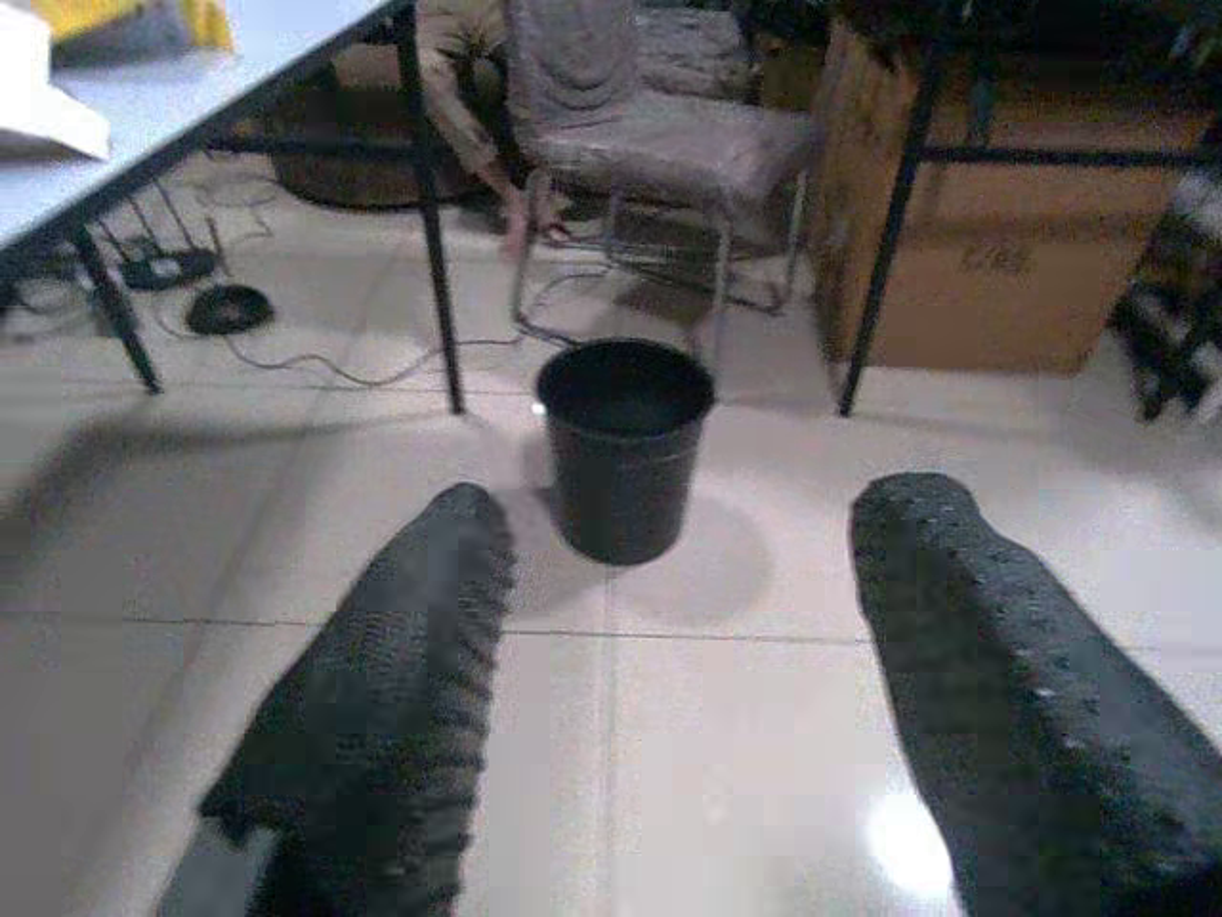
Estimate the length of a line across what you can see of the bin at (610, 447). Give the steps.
Real size ~ 19.8 cm
Endpoints: (549, 432), (693, 469)
Size in pixels = sqrt((693 - 549)**2 + (469 - 432)**2) = 149 px
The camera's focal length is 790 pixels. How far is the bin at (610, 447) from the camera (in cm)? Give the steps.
Distance from the camera = focal length * real size / size in pixels = 790 * 19.8 / 149 = 105.0 cm
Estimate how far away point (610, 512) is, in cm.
105.8
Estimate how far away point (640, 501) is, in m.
1.04
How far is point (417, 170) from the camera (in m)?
1.11
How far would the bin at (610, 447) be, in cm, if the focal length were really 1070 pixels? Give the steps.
Distance from the camera = focal length * real size / size in pixels = 1070 * 19.8 / 149 = 142.2 cm
